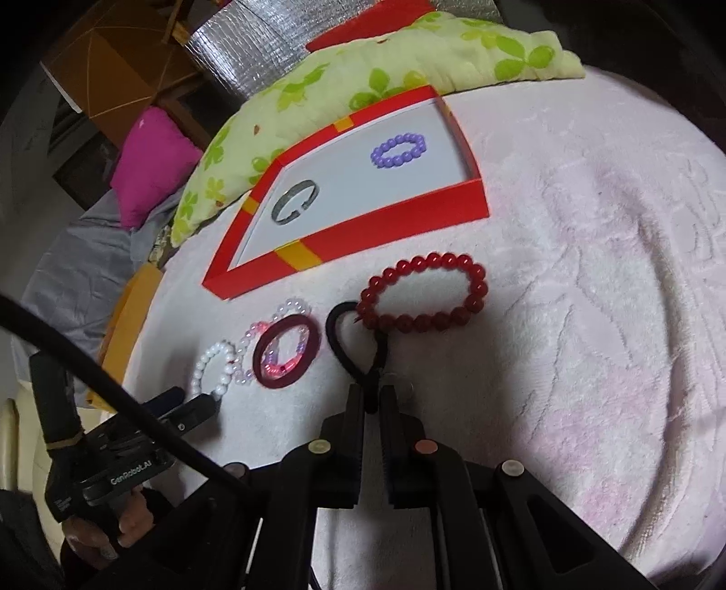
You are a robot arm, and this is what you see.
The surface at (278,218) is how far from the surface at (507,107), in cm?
29.9
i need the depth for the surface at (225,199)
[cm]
46.5
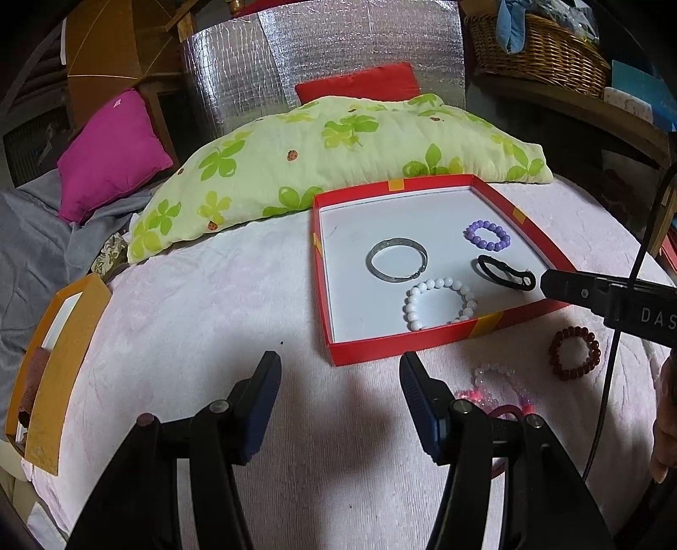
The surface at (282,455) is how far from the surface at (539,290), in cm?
28.3
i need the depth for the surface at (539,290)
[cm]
21.1
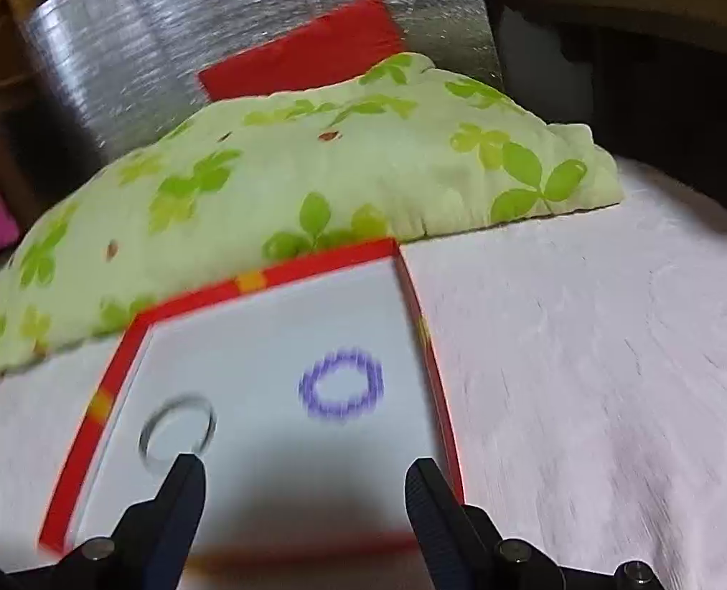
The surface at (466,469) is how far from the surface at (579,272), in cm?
21.0
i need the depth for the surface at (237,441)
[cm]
27.3
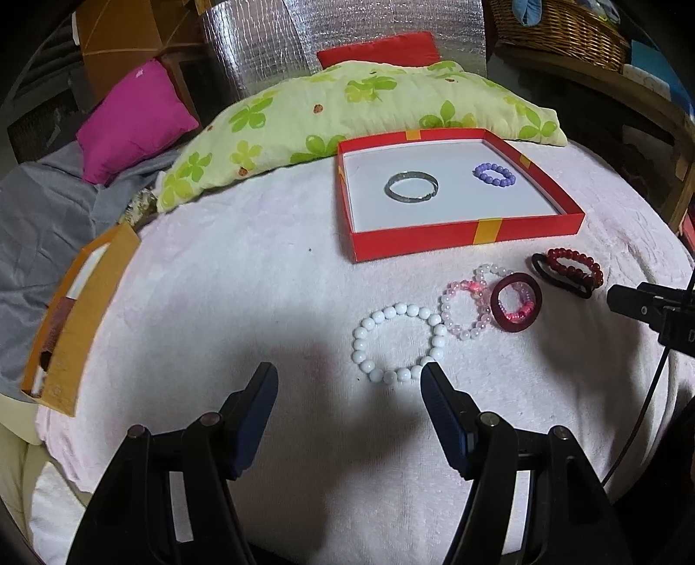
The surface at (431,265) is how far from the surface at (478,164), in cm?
22.5
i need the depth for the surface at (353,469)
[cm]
14.4
